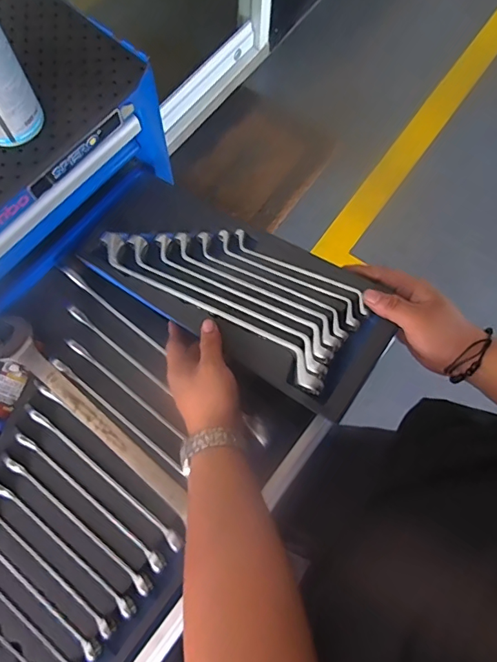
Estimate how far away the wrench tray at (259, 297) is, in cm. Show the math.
Edge pixels: (116, 205), (374, 367)
Physical size parallel to the image plane ~ 34.7 cm
Size in pixels = sqrt((374 - 116)**2 + (367 - 205)**2) = 305 px
Focal length ~ 460 px
Depth = focal length * physical size / size in pixels = 460 * 34.7 / 305 = 52.3 cm
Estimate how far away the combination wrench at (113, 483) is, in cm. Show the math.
Edge pixels: (32, 409), (181, 548)
Physical size parallel to the image plane ~ 22.7 cm
Size in pixels = sqrt((181 - 32)**2 + (548 - 409)**2) = 204 px
Depth = focal length * physical size / size in pixels = 460 * 22.7 / 204 = 51.2 cm
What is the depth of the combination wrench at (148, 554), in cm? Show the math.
Edge pixels: (20, 434), (163, 568)
Physical size parallel to the image plane ~ 21.6 cm
Size in pixels = sqrt((163 - 20)**2 + (568 - 434)**2) = 196 px
Depth = focal length * physical size / size in pixels = 460 * 21.6 / 196 = 50.7 cm
